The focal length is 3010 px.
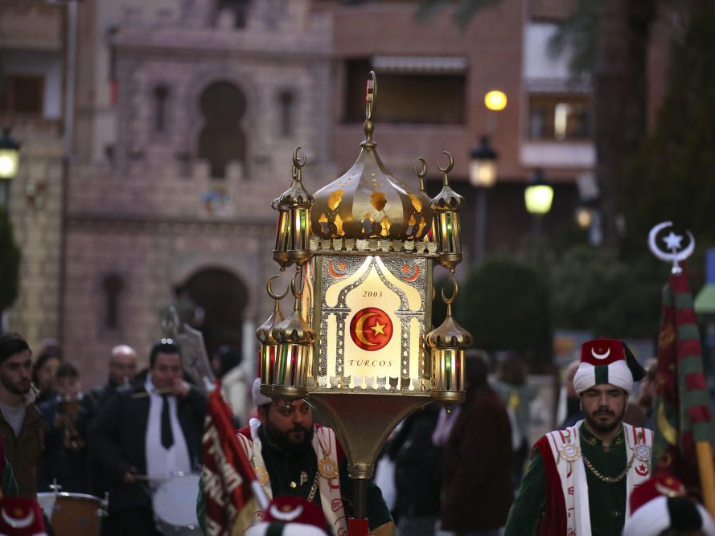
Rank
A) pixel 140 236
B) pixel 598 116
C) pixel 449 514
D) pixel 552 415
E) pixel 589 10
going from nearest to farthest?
1. pixel 449 514
2. pixel 552 415
3. pixel 598 116
4. pixel 589 10
5. pixel 140 236

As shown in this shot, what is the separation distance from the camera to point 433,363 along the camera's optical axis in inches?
463

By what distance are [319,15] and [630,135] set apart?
30.9 meters

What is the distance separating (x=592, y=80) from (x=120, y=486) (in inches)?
1139

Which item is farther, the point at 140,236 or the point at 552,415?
the point at 140,236

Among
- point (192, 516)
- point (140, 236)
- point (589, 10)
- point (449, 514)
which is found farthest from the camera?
point (140, 236)

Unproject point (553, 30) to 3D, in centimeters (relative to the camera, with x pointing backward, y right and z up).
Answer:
(-7817, 510, 617)

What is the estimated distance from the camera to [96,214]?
72.4m

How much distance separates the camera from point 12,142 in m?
37.2

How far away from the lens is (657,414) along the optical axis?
9.66 meters

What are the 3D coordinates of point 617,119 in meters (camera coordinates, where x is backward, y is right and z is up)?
(-45.47, 3.93, 2.25)

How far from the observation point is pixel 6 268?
53347 mm

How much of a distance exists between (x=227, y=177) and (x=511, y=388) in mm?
40957

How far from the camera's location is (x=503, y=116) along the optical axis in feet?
257

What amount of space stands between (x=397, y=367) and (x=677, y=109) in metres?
34.5

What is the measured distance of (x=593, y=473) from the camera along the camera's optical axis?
468 inches

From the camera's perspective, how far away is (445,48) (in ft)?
259

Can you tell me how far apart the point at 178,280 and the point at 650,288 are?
30259mm

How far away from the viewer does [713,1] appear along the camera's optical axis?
156ft

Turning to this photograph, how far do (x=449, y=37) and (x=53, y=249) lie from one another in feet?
44.0

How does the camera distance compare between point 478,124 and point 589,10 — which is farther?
point 478,124

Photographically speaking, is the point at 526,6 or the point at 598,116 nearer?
the point at 598,116

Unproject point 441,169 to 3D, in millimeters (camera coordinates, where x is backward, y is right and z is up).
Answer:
(-11899, 331, 388)
